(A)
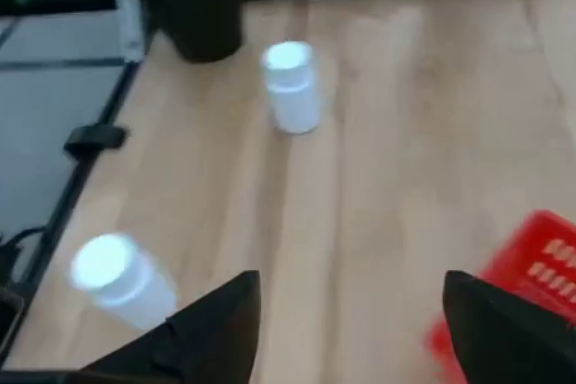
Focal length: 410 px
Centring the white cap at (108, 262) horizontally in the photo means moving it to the right.
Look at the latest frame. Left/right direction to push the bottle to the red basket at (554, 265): right.
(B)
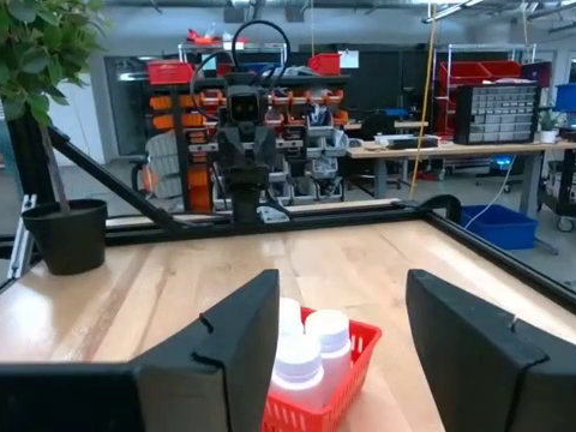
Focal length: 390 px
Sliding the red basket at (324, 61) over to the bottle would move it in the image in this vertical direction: down.
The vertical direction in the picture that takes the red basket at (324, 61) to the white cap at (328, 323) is down.
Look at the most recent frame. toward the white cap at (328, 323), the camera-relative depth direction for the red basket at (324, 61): closer
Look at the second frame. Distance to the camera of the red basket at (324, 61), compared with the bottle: farther.
